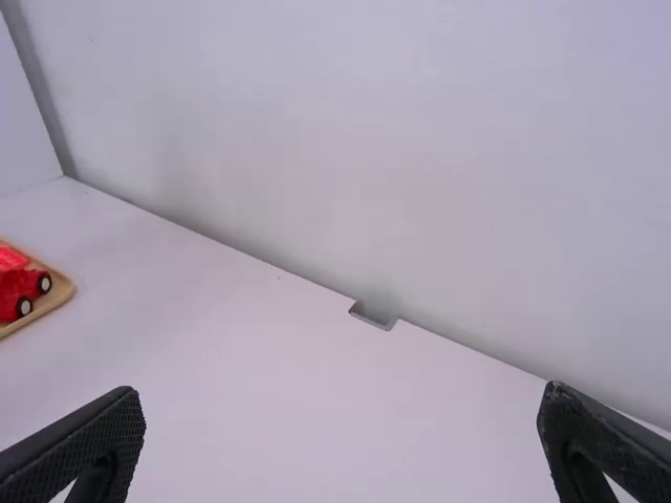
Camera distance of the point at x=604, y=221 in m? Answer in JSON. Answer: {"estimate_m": 0.400}
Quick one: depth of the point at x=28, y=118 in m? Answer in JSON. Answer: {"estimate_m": 0.787}
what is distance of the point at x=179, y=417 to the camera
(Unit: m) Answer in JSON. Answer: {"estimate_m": 0.427}
